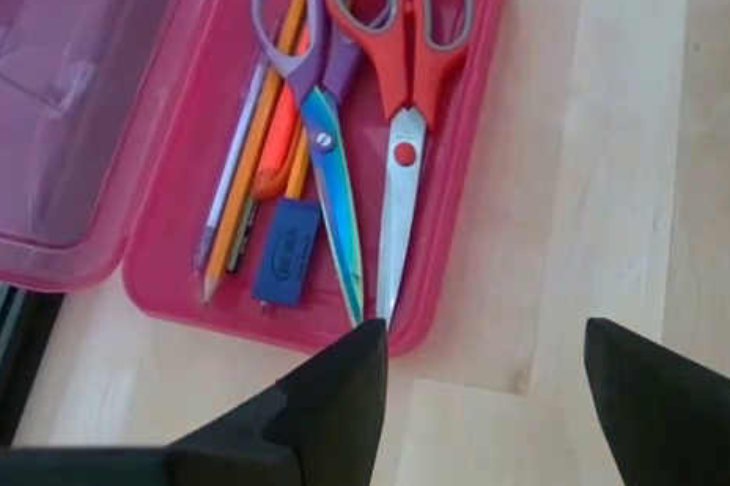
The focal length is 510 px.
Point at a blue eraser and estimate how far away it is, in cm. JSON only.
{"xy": [285, 254], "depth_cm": 23.0}
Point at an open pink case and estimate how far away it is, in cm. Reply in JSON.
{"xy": [172, 288], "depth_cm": 22.7}
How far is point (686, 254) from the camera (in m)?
0.20
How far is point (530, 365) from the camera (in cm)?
20.0
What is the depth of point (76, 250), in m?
0.23
